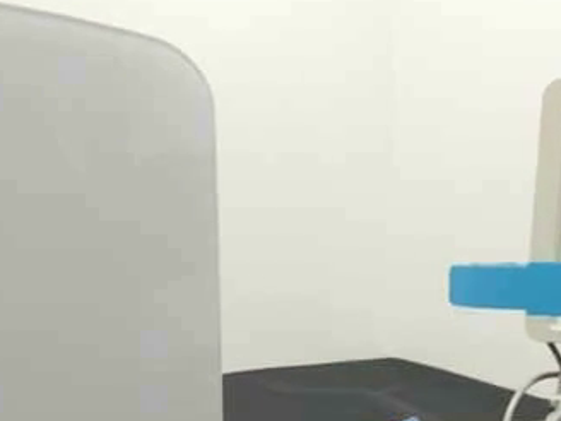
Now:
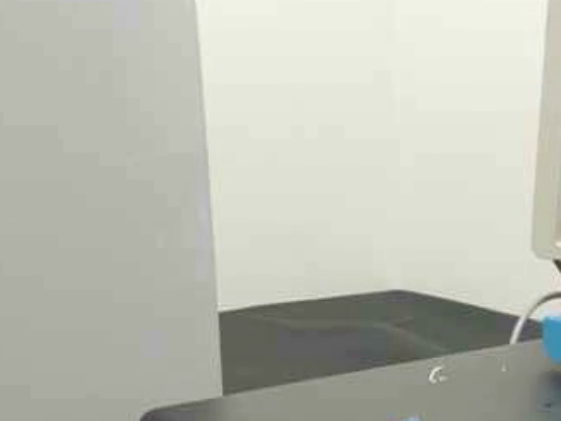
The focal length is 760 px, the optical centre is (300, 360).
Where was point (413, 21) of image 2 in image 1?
[413, 104]
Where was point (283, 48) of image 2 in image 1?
[288, 125]
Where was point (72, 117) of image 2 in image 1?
[93, 200]
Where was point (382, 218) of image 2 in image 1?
[378, 288]
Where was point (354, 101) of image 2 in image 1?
[355, 177]
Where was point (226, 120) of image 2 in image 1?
[231, 190]
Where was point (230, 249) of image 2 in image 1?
[228, 313]
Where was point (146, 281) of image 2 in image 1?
[153, 355]
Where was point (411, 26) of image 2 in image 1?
[412, 109]
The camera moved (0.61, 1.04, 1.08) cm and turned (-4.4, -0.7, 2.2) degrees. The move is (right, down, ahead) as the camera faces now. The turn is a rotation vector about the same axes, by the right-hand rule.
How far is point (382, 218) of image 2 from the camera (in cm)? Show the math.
In image 1: (378, 288)
Lens distortion: small
With the camera's turn undone = (378, 288) rotated by (4.4, 0.7, -2.2) degrees = (384, 225)
Parallax in y = 225 - 218 = 7 px, too small to triangulate
Depth by eye ≈ 128.0 cm
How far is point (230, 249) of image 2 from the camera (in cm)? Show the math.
In image 1: (228, 313)
Lens distortion: small
With the camera's turn undone = (228, 313) rotated by (4.4, 0.7, -2.2) degrees = (234, 257)
Parallax in y = 257 - 249 = 8 px, too small to triangulate
Depth by eye ≈ 116.7 cm
